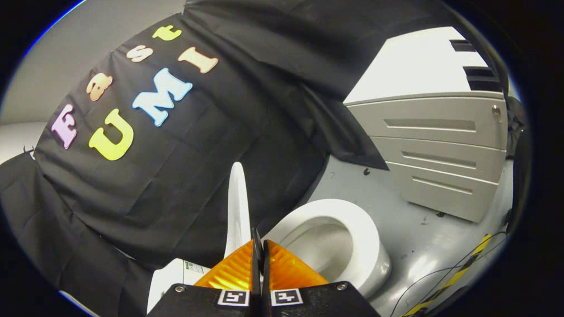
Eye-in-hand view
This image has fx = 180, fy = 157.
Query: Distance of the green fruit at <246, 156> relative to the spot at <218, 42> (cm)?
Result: Not in frame
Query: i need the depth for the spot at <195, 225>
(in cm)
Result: About 85.9 cm
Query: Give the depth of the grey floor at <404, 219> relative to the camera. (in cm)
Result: About 54.5 cm
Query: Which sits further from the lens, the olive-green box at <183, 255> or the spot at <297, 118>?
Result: No olive-green box visible
